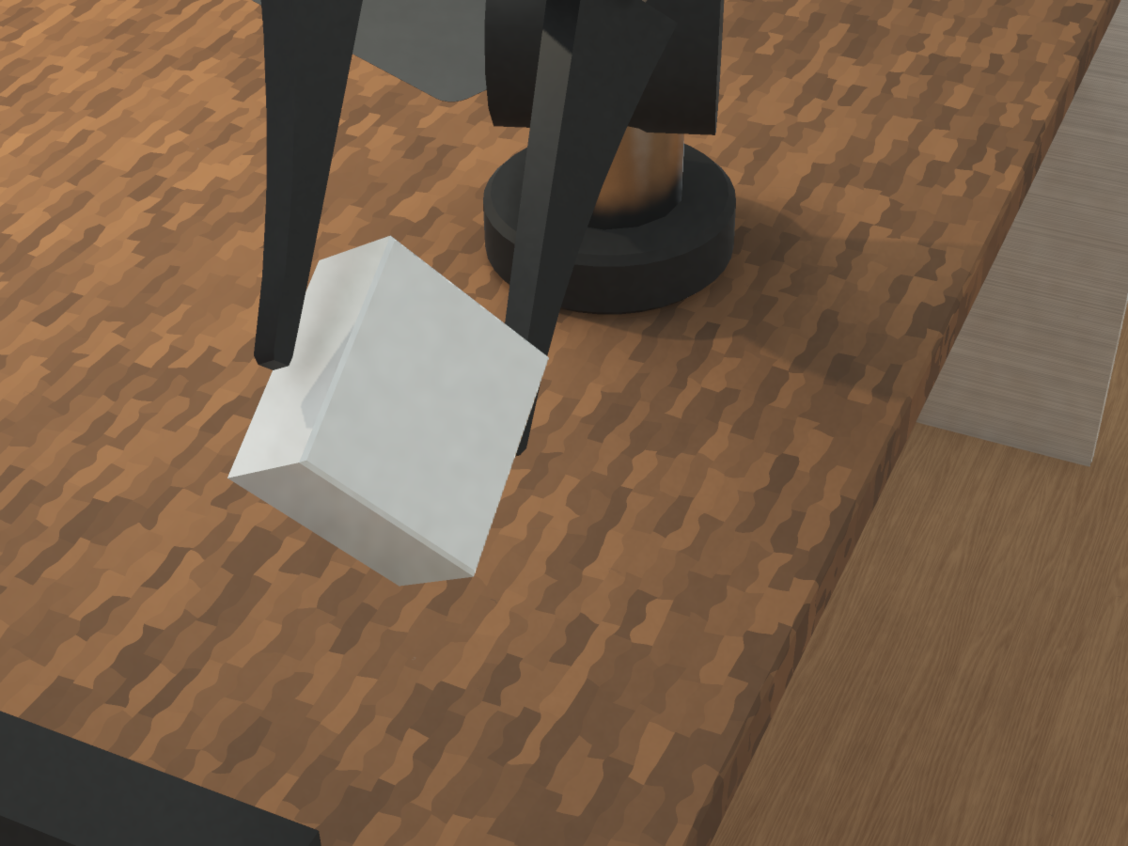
Prompt: Need to know if pixel column 541, row 436 is further from the camera than the block at column 393, row 416. Reply YES or NO.
Response: YES

Prompt: Am I right that pixel column 946, row 717 is closer to the camera than pixel column 890, row 127, or not? Reply YES or NO.
Response: NO

Prompt: I'd like the distance from the camera to pixel column 931, row 561.
Response: 1883 mm

Prompt: Camera distance of pixel column 609, row 337?
Response: 884 mm

